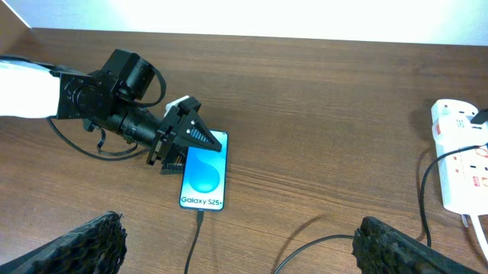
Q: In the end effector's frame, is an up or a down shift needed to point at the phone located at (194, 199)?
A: The gripper should go down.
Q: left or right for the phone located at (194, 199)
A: I'd say left.
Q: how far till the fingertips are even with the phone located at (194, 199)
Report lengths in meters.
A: Roughly 0.260 m ahead of the tips.
